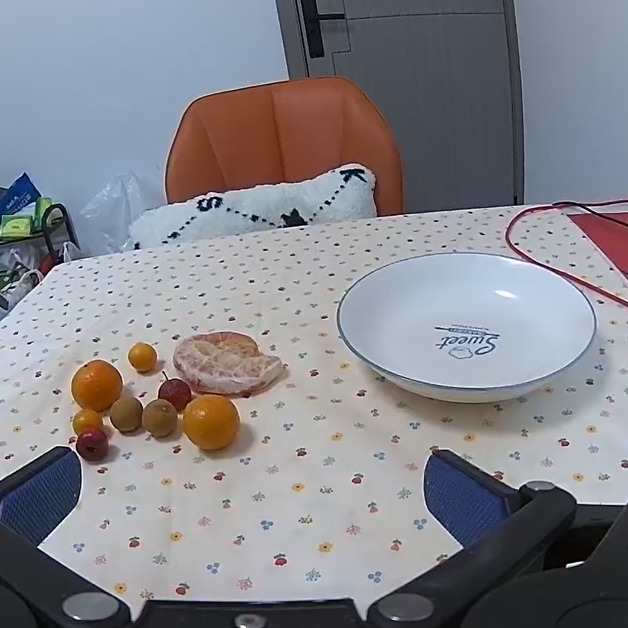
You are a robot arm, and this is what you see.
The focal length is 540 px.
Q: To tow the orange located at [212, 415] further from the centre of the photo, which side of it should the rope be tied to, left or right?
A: left
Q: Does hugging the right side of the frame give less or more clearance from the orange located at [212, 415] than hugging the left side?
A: more
